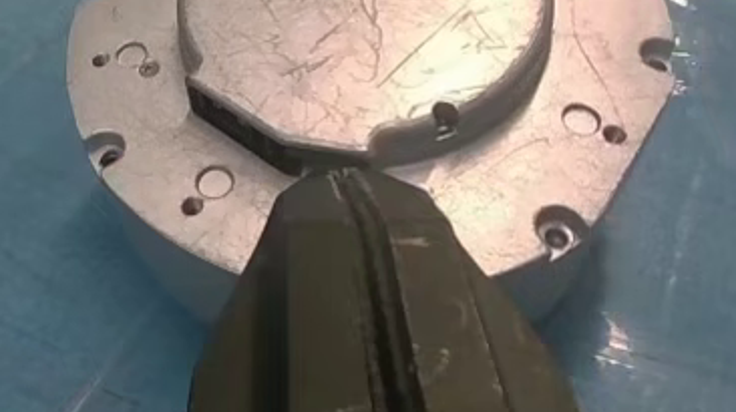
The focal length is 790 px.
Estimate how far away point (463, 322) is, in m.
0.065
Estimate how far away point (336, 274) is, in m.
0.071
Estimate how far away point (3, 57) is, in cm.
20.0
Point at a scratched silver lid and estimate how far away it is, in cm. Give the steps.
Location: (409, 17)
Opposite edges: (69, 78), (670, 81)
Apparent size = √((670 − 69)² + (81 − 78)²) = 601 px
True size ≈ 9.1 cm
Depth = focal length × true size / apparent size = 790 × 9.1 / 601 = 12.0 cm
